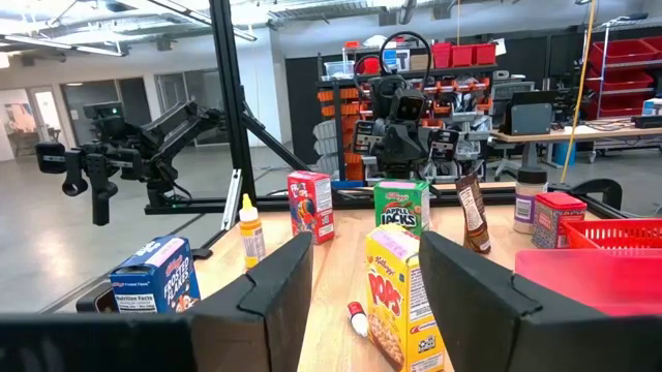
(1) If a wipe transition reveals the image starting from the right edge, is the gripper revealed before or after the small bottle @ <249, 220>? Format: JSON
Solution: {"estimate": "before"}
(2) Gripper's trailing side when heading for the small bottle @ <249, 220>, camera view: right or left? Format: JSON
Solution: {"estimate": "right"}
